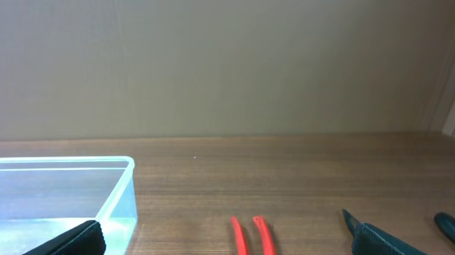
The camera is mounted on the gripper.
In this image, is the dark-handled screwdriver seen at (453,229) less than 30 centimetres from the tips of the fingers? Write 1 for yes and 0 for no.
0
